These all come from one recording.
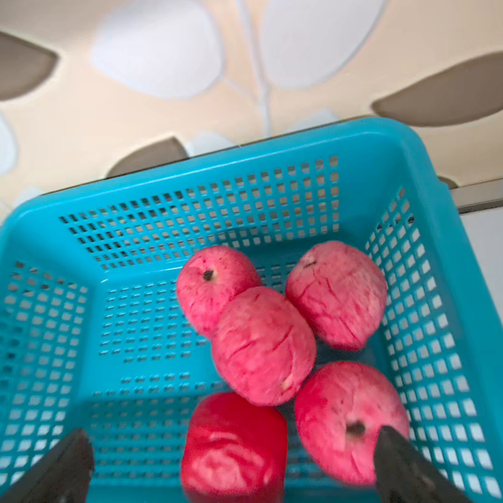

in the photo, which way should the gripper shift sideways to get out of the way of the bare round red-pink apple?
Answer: left
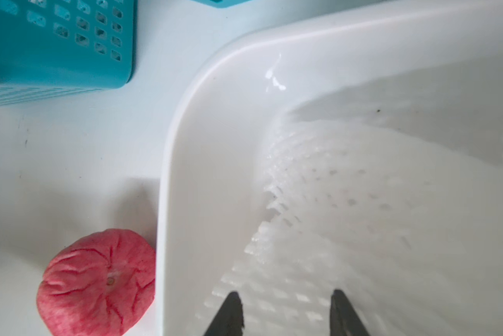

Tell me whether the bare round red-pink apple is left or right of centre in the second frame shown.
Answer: left
